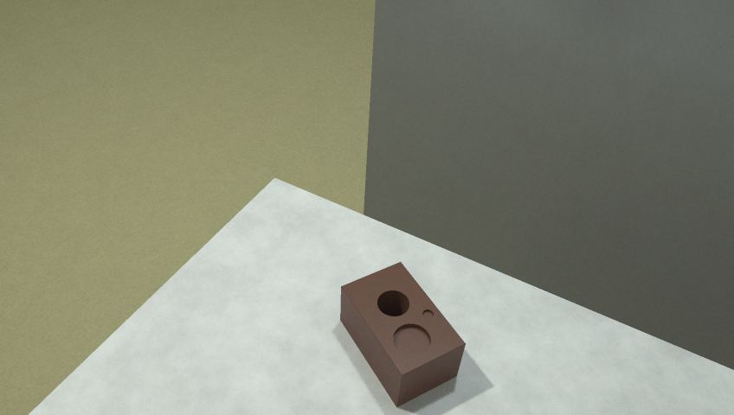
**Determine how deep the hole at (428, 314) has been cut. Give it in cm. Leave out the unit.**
0.4

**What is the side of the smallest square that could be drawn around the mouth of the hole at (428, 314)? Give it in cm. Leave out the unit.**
1.3

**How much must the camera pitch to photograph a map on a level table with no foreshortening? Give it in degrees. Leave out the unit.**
46

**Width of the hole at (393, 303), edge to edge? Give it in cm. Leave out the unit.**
3.7

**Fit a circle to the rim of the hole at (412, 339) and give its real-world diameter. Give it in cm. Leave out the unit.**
4.1

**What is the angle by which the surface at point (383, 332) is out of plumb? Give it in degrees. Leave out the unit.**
90

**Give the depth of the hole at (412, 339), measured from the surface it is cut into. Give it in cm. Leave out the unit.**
0.6

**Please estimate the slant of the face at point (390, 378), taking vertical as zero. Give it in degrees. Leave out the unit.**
0

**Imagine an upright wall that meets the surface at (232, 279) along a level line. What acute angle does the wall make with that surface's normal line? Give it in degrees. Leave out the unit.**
0

